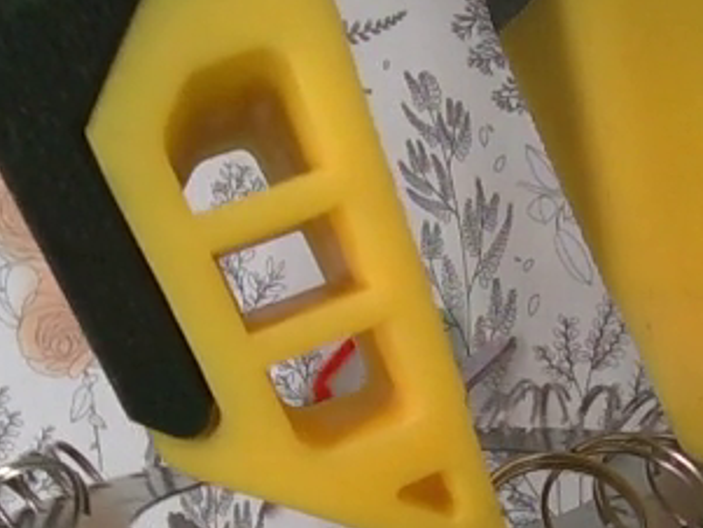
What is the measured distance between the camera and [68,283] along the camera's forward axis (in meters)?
0.069

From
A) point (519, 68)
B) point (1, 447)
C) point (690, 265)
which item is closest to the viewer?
point (690, 265)

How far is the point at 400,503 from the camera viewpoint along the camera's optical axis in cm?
8.1

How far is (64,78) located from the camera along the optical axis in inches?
2.56

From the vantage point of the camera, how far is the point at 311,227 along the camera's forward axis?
0.081 m

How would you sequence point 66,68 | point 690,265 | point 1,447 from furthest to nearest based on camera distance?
point 1,447 → point 690,265 → point 66,68

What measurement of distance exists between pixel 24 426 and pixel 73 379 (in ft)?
0.071

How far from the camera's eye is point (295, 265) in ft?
0.994

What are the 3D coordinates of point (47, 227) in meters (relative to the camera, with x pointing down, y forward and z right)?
(-0.002, 0.068, -0.022)

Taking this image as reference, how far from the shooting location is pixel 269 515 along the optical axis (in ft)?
0.973

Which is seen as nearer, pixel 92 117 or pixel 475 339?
pixel 92 117

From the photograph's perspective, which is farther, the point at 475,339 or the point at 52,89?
the point at 475,339

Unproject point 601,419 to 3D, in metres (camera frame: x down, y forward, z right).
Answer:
(0.052, 0.299, 0.084)

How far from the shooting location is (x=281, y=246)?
303 mm

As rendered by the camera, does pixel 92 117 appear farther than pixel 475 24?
No

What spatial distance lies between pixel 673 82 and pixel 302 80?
1.40 inches

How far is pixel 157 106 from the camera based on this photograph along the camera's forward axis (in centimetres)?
6.7

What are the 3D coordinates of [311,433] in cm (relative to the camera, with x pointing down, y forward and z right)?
(1.5, 8.0, -0.3)

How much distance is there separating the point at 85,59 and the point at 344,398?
0.128 feet

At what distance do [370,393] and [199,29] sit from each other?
0.037m

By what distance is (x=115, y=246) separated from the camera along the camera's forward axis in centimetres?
6.9

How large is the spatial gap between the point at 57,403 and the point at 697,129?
0.258m
